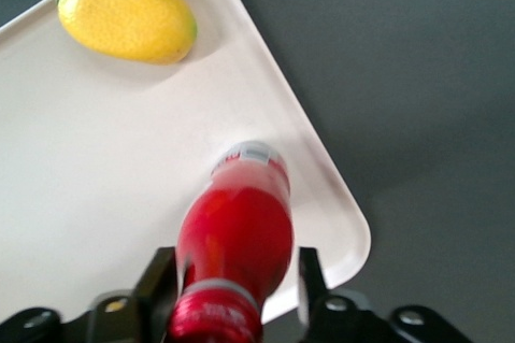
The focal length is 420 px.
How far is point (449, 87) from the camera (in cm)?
27.5
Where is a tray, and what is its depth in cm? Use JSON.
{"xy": [38, 180], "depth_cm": 28.9}
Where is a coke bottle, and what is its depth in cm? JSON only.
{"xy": [234, 239], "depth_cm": 14.8}
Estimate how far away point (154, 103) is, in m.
0.280
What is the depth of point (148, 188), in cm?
28.8
